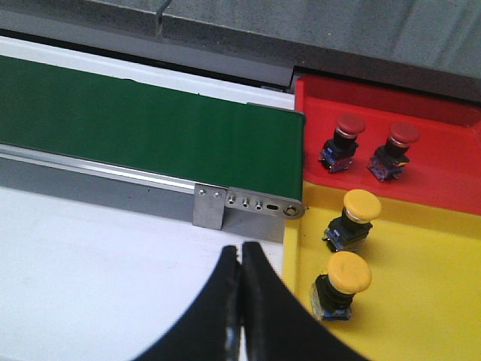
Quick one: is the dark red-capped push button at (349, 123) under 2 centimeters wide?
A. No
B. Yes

A

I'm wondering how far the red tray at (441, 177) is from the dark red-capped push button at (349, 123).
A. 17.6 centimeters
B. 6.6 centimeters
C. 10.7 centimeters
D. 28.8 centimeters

A

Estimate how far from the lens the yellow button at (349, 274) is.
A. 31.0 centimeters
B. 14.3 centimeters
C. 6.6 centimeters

A

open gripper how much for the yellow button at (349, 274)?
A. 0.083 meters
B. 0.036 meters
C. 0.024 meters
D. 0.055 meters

B

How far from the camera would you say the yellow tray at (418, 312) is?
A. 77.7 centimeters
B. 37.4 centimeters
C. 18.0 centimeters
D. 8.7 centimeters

B

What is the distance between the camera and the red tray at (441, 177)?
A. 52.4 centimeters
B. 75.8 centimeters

A

